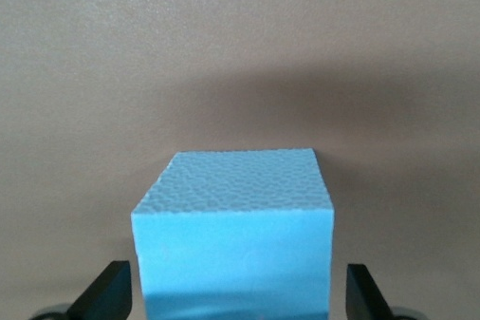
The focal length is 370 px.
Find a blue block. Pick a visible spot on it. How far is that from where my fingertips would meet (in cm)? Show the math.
Where the fingertips would meet: pixel (241, 271), depth: about 16.4 cm
Blue block: pixel (232, 226), depth: about 10.2 cm
Ahead = object depth - fingertip depth = 10.2 - 16.4 = -6.2 cm
Right of the fingertips: about 0.2 cm
Down from the fingertips: about -3.5 cm
Straight-line distance = sqrt(ahead^2 + right^2 + down^2) = sqrt((-6.2)^2 + 0.2^2 + (-3.5)^2) = 7.1 cm
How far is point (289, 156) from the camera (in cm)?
14.9
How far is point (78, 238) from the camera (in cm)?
17.1
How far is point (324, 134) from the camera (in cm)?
15.7
